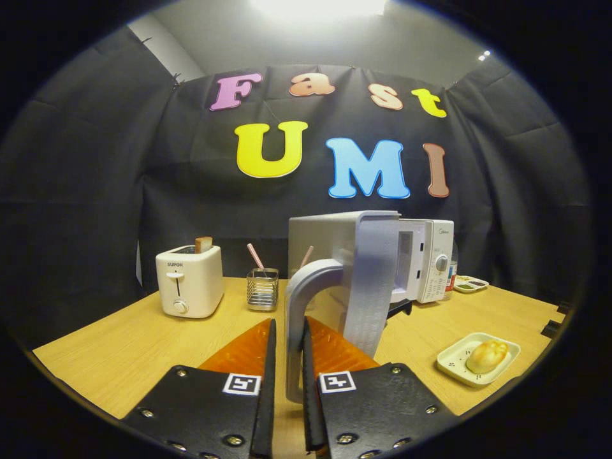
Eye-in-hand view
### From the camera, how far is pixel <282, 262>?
30.7 inches.

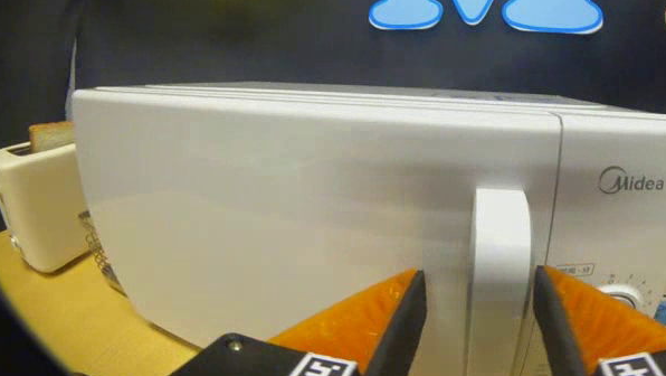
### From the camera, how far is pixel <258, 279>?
7.3 inches.

